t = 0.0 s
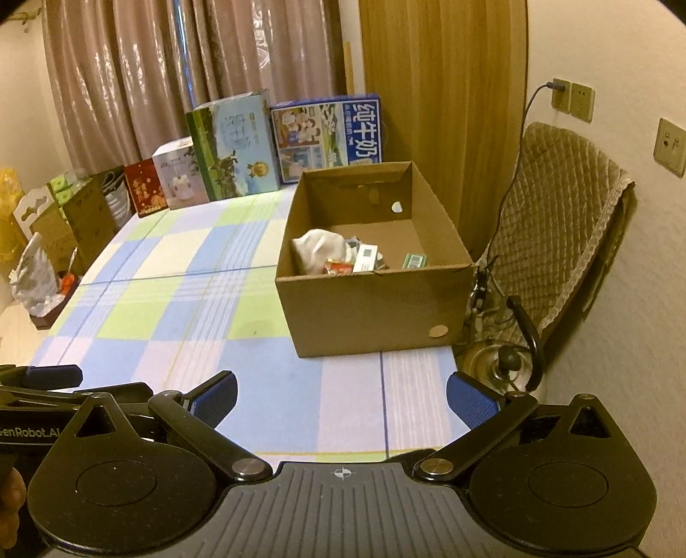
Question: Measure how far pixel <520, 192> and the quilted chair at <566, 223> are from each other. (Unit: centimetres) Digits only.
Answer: 23.4

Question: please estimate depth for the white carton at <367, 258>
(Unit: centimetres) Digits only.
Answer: 44.4

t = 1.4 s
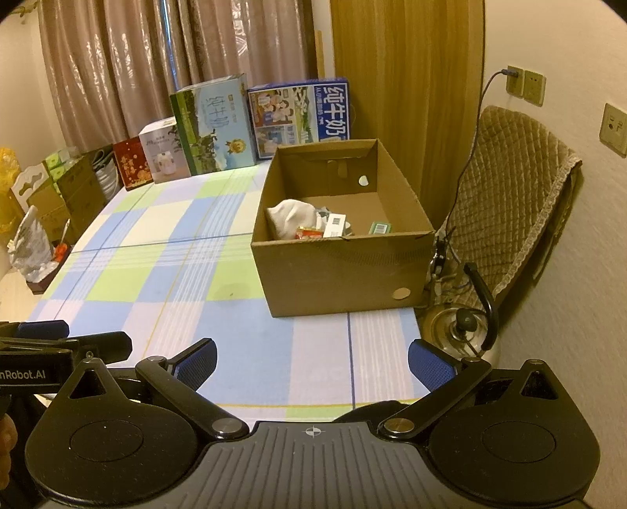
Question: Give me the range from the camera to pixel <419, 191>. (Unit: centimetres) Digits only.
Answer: 102.0

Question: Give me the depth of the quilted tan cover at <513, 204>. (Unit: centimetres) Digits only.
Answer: 62.8

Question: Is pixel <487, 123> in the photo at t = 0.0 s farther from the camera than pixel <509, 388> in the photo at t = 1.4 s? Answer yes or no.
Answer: yes

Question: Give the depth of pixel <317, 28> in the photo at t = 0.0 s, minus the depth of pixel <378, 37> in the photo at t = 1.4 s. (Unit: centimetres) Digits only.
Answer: 53.0

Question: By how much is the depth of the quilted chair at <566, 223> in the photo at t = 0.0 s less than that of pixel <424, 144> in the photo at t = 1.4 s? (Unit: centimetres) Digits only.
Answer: 27.6

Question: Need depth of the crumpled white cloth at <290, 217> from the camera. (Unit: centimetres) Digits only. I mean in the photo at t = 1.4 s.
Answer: 42.9

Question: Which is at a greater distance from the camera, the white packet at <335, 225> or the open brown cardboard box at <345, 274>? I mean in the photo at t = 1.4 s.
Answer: white packet

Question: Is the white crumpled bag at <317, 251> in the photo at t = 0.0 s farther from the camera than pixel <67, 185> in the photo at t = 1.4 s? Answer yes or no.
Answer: no

